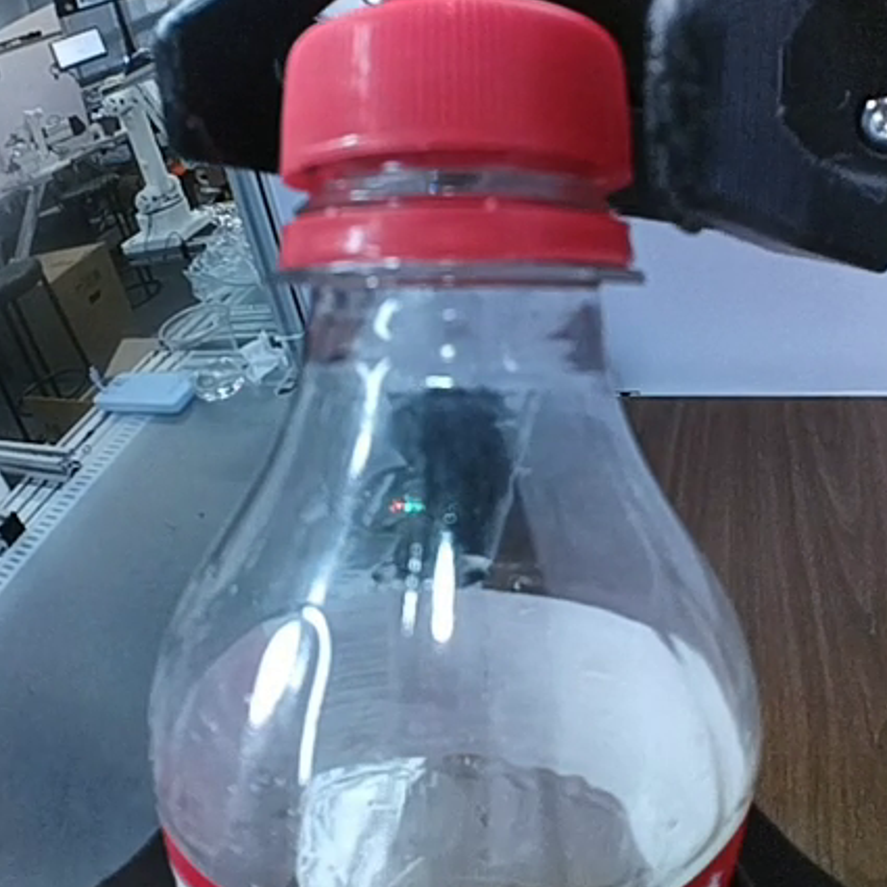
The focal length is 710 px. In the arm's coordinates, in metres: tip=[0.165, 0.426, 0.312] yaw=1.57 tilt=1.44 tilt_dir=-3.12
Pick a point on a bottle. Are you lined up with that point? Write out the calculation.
Bottle: pixel (453, 673)
Where the gripper would land if lowered straight down: (463, 767)
Gap right in the picture ≈ 0.006 m
Gap up in the picture ≈ -0.015 m (measured in the arm's xy plane; from this camera angle, the point appears above the landing spot)
Picture right, in the arm's axes = (cos(yaw), sin(yaw)) = (cos(1.57), sin(1.57)) = (0.001, 1.000)
Picture up, in the arm's axes = (-sin(yaw), cos(yaw)) = (-1.000, 0.001)
Move = gap right * picture right + gap up * picture up = 0.006 * (0.001, 1.000) + (-0.015) * (-1.000, 0.001) = (0.015, 0.006) m
Target = tip + move = (0.165, 0.426) + (0.015, 0.006) = (0.180, 0.432) m
Distance to move = sqrt(0.015^2 + 0.006^2) = 0.016 m
Lined up (within 0.02 m)? 0.016 < 0.02, so yes
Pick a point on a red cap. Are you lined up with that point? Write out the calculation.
Red cap: pixel (449, 80)
Where the gripper would land if lowered straight down: (463, 767)
Gap right in the picture ≈ 0.012 m
Gap up in the picture ≈ 0.008 m
Picture right, in the arm's axes = (cos(yaw), sin(yaw)) = (cos(1.57), sin(1.57)) = (0.001, 1.000)
Picture up, in the arm's axes = (-sin(yaw), cos(yaw)) = (-1.000, 0.001)
Move = gap right * picture right + gap up * picture up = 0.012 * (0.001, 1.000) + 0.008 * (-1.000, 0.001) = (-0.008, 0.012) m
Target = tip + move = (0.165, 0.426) + (-0.008, 0.012) = (0.157, 0.438) m
Distance to move = sqrt((-0.008)^2 + 0.012^2) = 0.014 m
Lined up (within 0.02 m)? 0.014 < 0.02, so yes
